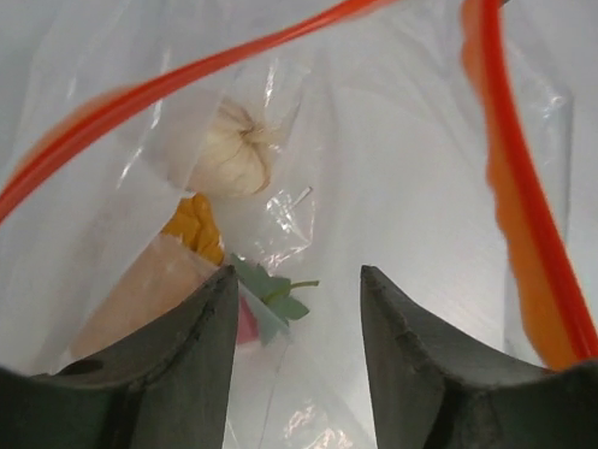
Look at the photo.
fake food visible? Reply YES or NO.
YES
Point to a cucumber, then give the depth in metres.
not in the image
